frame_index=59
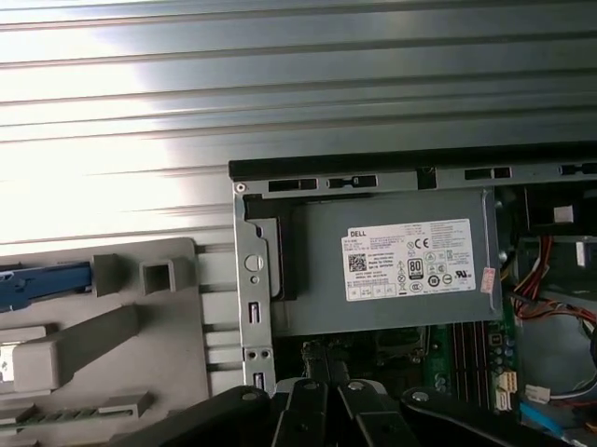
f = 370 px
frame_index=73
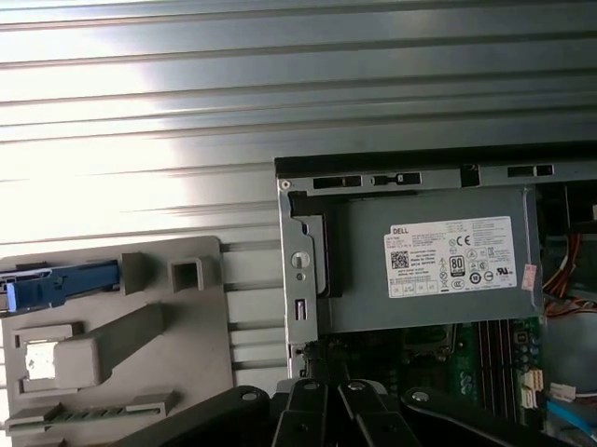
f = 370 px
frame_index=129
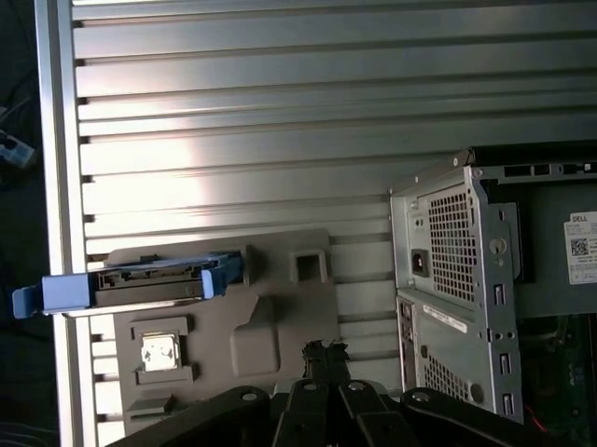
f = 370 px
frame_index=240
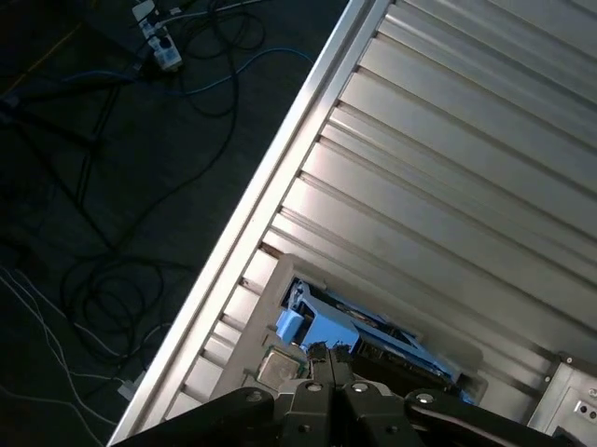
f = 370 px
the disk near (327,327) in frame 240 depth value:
20.0 cm
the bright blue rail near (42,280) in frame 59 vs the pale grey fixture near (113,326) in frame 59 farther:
The pale grey fixture
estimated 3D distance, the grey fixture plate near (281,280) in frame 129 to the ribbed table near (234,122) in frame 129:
16.6 cm
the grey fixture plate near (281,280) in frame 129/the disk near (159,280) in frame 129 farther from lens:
The grey fixture plate
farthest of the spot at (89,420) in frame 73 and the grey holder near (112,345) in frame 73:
The spot at (89,420) in frame 73
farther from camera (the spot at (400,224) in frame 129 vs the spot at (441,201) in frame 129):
The spot at (400,224) in frame 129
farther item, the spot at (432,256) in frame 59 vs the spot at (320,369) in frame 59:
The spot at (432,256) in frame 59
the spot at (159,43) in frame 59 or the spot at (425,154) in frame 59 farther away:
The spot at (159,43) in frame 59
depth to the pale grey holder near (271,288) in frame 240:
35.1 cm
